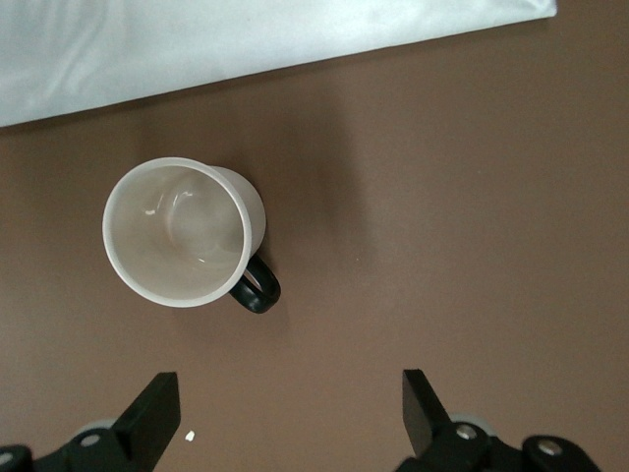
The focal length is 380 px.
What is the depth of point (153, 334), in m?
0.34
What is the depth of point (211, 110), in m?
0.31
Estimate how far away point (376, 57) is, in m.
0.30
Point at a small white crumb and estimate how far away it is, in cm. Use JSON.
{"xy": [188, 436], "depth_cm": 35.2}
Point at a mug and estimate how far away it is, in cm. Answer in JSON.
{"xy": [182, 230], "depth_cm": 32.3}
